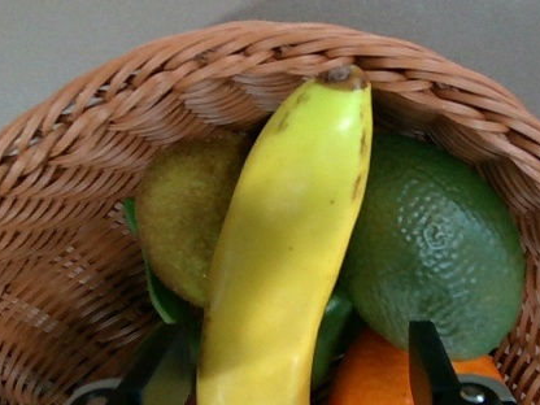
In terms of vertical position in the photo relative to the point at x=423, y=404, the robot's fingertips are further up.
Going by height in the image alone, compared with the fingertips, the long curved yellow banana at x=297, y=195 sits higher.
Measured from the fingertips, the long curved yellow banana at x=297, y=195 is 0.06m away.
